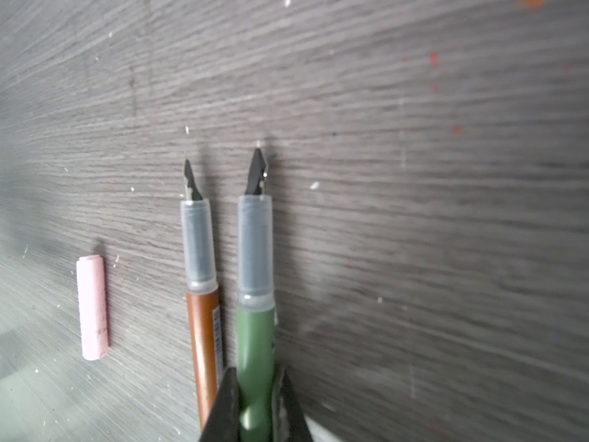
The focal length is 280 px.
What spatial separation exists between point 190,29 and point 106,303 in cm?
13.7

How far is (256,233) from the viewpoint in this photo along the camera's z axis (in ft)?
0.255

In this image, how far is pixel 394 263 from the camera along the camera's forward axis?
74 mm

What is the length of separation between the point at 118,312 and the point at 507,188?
0.551 ft

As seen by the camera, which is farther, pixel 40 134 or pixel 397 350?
pixel 40 134

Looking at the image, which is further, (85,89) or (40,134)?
(40,134)

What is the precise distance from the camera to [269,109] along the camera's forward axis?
8.2 cm

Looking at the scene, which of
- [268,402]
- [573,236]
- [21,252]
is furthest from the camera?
[21,252]

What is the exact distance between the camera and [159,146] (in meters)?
0.106

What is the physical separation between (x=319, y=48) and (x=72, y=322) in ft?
0.708

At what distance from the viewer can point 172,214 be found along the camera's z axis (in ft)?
0.355

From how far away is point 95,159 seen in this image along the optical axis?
128 millimetres

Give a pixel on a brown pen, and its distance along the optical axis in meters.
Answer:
(204,323), 0.097 meters

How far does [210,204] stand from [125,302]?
0.083 meters

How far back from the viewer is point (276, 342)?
0.311 feet

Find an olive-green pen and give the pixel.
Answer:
[254,332]

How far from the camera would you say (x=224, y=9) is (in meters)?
0.084

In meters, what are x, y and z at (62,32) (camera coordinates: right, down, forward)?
(-0.117, -0.090, 0.125)

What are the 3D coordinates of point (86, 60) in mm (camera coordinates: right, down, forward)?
(-99, -72, 120)
